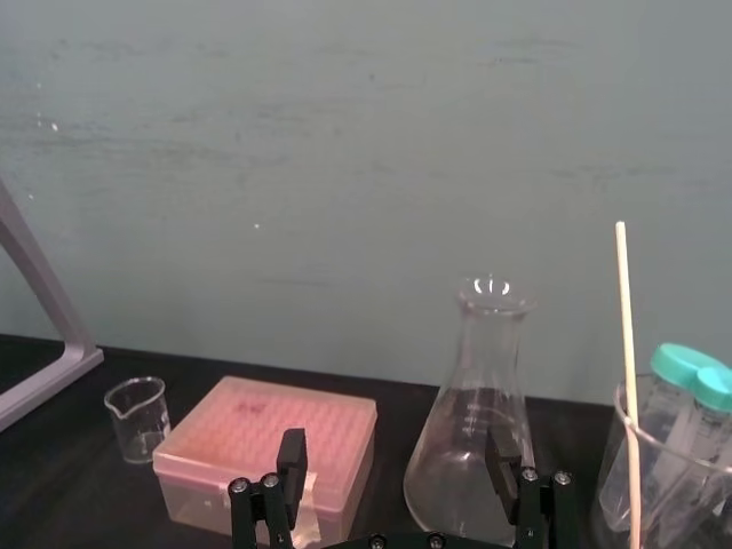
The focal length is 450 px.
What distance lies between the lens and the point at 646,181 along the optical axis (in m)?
0.55

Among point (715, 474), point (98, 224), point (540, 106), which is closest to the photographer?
point (715, 474)

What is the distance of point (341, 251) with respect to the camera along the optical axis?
0.66m

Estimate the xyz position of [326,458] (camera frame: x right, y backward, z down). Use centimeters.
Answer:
(-2.6, -26.1, 10.2)

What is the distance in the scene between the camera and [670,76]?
0.50 metres

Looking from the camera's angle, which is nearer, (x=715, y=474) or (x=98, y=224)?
(x=715, y=474)

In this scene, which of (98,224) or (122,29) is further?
(98,224)

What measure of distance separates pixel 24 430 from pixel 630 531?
42.7cm

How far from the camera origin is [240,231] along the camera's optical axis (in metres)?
0.69

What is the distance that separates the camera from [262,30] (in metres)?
0.57

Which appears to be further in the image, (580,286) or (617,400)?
(580,286)

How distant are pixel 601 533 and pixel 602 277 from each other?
409 millimetres

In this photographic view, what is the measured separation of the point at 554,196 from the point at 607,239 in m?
0.09

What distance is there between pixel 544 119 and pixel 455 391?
428mm

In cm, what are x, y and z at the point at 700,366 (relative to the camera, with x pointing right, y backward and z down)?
(16.8, -22.7, 4.3)

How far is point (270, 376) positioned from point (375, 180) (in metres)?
0.32

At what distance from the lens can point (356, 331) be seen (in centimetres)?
71.2

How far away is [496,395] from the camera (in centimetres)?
23.7

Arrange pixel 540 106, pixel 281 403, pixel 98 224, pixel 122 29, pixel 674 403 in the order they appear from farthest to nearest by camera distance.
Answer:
pixel 98 224 → pixel 122 29 → pixel 540 106 → pixel 281 403 → pixel 674 403

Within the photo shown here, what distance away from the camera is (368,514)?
0.935ft

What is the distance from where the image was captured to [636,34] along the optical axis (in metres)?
0.49

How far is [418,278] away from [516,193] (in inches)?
7.01

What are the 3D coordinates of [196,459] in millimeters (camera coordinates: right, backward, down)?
(-100, -258, 102)
